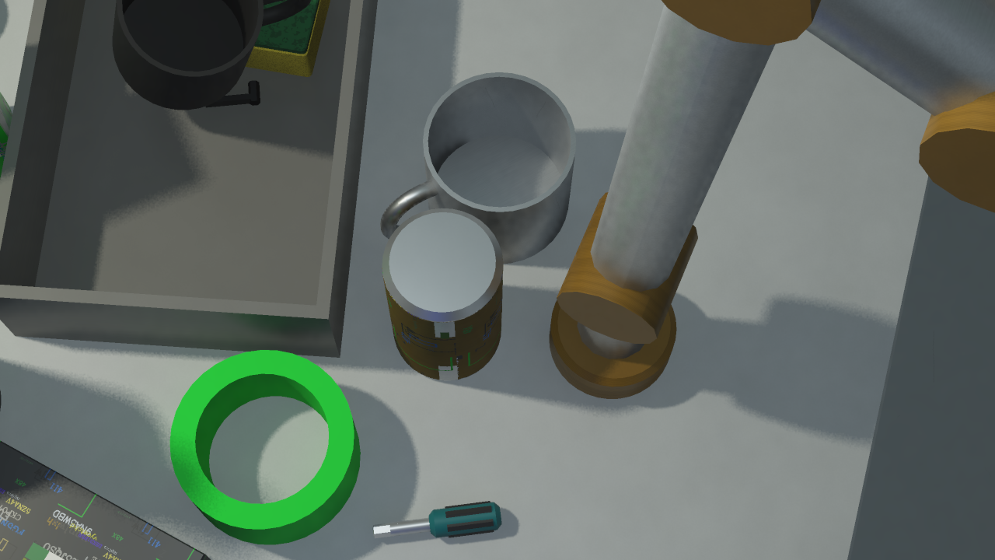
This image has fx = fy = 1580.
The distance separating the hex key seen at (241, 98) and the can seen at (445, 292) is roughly 24.6 centimeters.
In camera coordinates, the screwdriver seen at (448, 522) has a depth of 91.7 centimeters.
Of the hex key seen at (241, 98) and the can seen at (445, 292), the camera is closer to the can.
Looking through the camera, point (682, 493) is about 94.1 centimeters away.
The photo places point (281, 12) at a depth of 97.3 centimeters.
